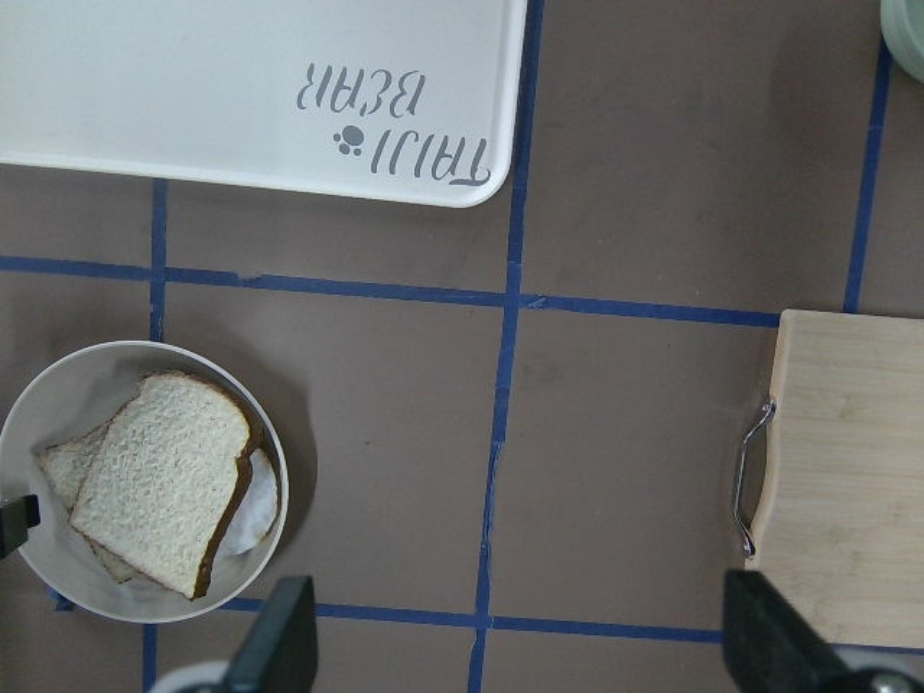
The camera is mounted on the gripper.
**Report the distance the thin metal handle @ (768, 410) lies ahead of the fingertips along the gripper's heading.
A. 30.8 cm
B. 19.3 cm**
A

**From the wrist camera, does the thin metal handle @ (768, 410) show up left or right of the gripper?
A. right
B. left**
A

